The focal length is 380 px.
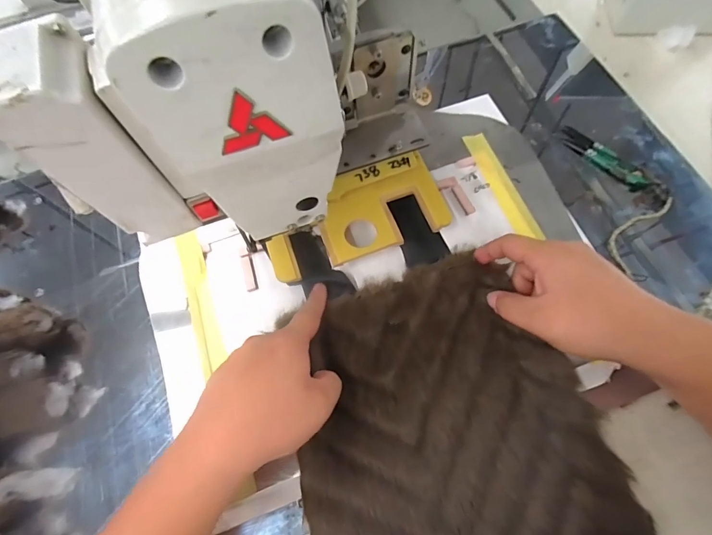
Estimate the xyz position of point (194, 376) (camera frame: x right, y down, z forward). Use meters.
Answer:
(-0.148, 0.100, 0.349)

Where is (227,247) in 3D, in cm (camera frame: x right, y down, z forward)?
(-13.6, -2.2, 40.0)

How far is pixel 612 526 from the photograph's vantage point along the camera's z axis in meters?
0.289

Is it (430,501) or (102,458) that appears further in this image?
(102,458)

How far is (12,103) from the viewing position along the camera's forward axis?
0.504ft

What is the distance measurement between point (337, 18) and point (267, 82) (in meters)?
0.289

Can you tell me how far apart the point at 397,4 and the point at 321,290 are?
44.4 centimetres

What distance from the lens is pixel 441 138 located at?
0.444 metres

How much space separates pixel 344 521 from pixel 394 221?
0.261 m

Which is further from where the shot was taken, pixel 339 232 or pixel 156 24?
pixel 339 232

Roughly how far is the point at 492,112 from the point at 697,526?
434mm

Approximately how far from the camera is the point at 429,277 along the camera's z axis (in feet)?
1.183

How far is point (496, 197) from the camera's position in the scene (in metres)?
0.410

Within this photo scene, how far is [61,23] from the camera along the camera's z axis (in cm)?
17.0

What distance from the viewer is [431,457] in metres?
0.305

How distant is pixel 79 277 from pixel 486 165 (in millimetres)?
456

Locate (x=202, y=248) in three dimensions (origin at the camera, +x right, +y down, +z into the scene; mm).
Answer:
(-161, -20, 399)

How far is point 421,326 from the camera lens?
0.345 metres

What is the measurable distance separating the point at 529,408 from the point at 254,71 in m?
0.311

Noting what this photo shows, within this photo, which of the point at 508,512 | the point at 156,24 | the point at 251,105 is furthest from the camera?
the point at 508,512

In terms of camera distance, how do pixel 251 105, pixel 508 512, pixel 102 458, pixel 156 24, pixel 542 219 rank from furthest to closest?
pixel 542 219 > pixel 102 458 > pixel 508 512 > pixel 251 105 > pixel 156 24

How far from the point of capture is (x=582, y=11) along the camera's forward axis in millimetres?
539
